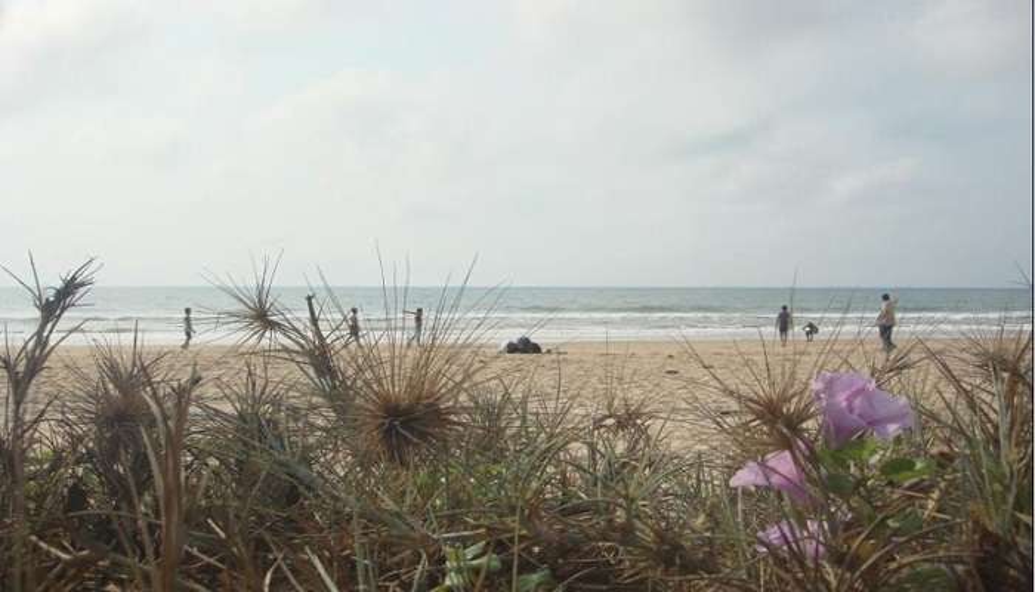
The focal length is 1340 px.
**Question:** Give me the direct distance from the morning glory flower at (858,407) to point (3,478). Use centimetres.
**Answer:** Looks like 51 cm.

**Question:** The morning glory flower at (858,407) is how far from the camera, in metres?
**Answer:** I'd estimate 0.74 m.

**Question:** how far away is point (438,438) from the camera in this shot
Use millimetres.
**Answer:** About 887 mm from the camera.

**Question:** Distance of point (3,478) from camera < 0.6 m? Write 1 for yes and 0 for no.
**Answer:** 0

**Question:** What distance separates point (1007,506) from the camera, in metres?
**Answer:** Point (1007,506) sits about 0.73 m away.

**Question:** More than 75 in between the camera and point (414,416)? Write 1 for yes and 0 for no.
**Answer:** 0

